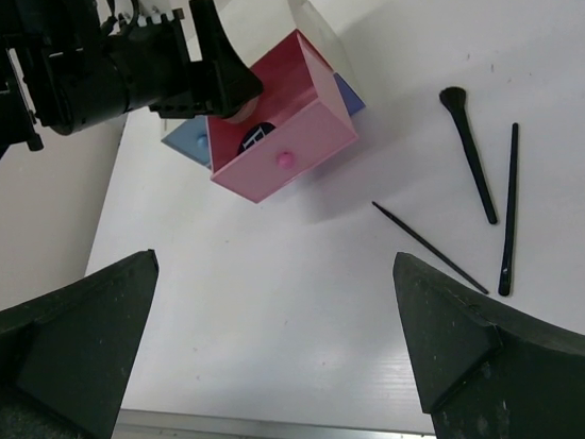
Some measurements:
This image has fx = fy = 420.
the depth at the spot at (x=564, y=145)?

Looks like 15.2 inches.

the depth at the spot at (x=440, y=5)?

Looks like 21.3 inches.

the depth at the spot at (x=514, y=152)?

Looks like 16.1 inches.

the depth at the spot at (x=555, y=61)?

Looks like 16.5 inches.

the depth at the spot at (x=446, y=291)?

Looks like 4.1 inches.

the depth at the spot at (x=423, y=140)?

Looks like 19.0 inches.

